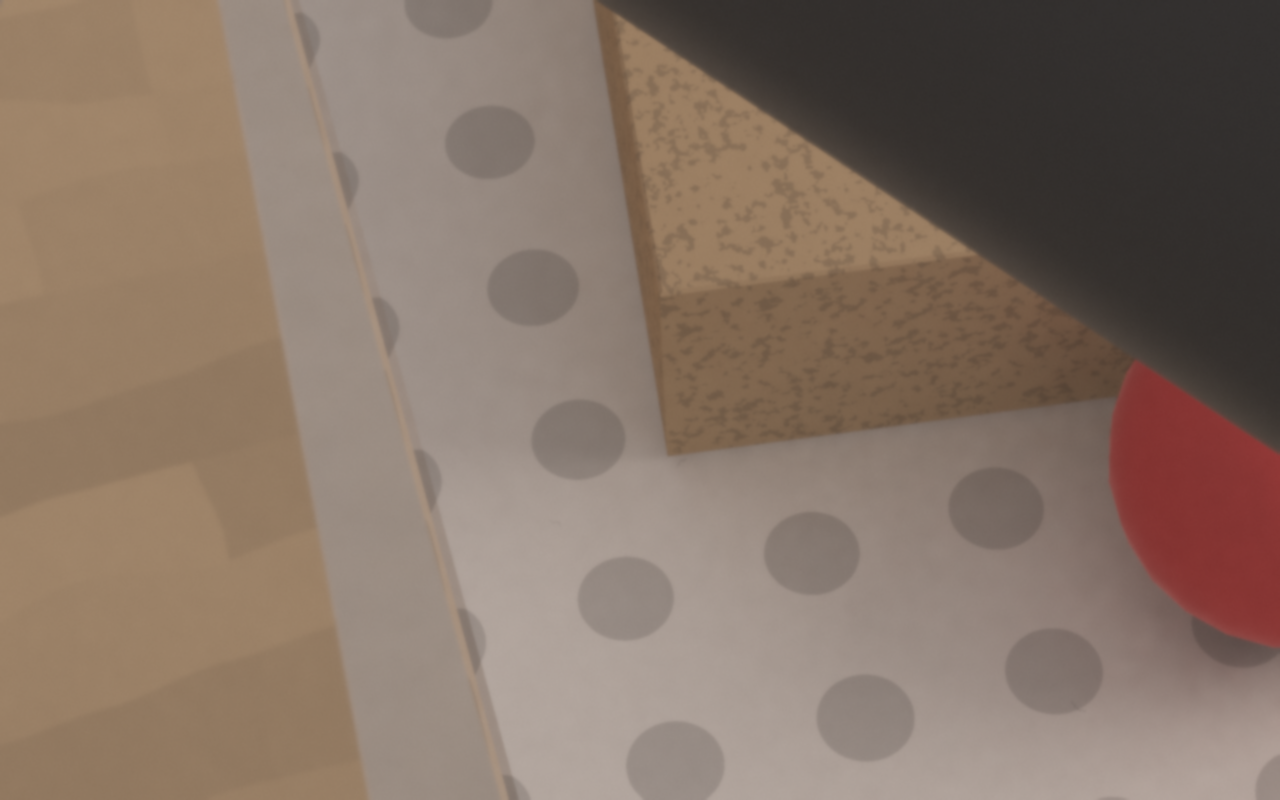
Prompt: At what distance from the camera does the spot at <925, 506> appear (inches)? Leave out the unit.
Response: 37.5

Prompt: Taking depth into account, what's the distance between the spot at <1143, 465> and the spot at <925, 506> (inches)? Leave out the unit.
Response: 2.9

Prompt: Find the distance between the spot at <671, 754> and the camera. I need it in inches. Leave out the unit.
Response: 36.3

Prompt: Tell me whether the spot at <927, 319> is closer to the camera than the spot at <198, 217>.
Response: yes

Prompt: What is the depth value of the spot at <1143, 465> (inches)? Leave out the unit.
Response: 35.2

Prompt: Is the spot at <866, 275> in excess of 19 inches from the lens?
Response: yes

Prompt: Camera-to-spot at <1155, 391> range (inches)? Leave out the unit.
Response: 35.2

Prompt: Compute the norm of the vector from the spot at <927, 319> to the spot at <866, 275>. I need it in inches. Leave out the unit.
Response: 1.0

